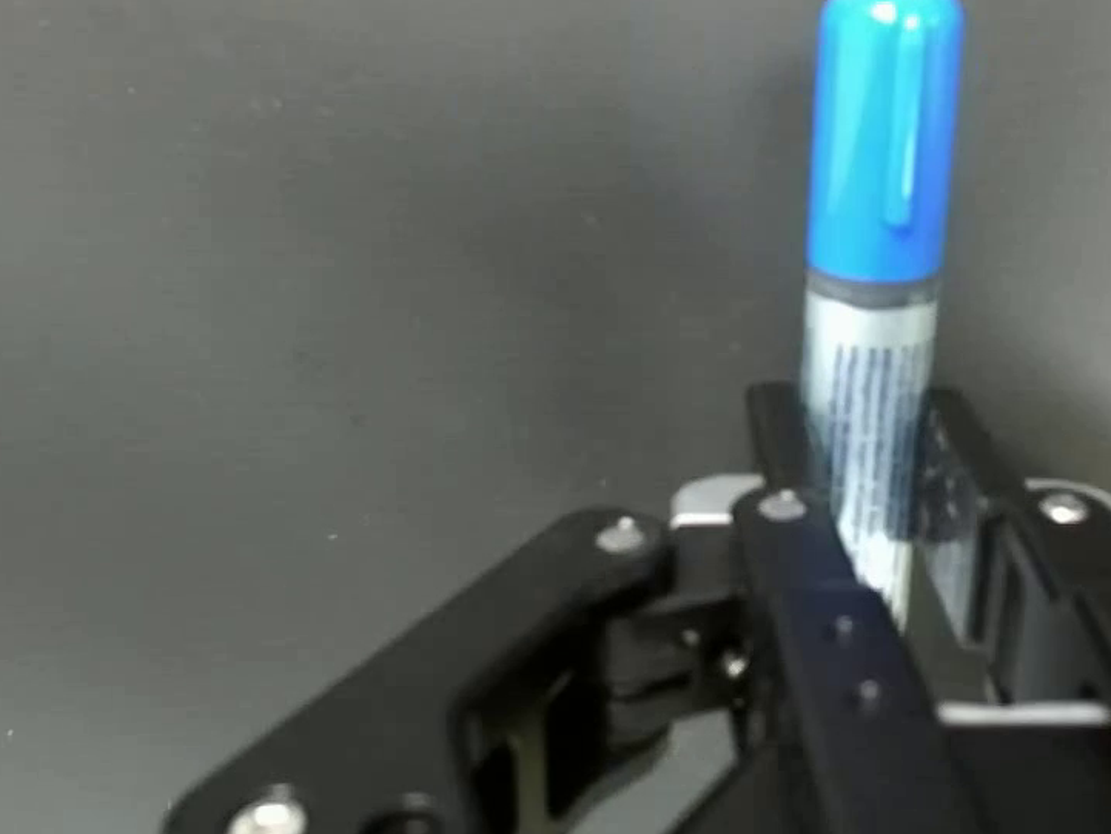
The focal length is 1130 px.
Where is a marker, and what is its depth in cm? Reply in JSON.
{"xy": [891, 22], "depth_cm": 13.8}
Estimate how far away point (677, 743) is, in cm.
25.3
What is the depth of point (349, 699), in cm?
9.5
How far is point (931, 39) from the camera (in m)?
0.14
